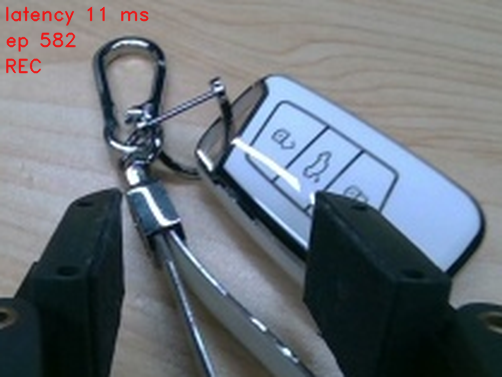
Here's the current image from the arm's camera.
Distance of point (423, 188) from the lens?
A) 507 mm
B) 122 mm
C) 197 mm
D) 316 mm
B
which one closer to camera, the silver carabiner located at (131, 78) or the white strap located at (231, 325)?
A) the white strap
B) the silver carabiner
A
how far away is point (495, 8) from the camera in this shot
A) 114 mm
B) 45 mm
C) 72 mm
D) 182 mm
D
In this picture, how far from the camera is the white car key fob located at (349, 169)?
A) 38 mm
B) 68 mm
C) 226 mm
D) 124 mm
D
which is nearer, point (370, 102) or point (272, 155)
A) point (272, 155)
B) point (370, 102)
A
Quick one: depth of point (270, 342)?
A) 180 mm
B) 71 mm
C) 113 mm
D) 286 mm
C
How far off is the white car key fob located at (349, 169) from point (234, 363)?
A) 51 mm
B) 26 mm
A
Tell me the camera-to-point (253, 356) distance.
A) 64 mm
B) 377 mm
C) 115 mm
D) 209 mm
C
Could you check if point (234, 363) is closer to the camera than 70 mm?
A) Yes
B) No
B
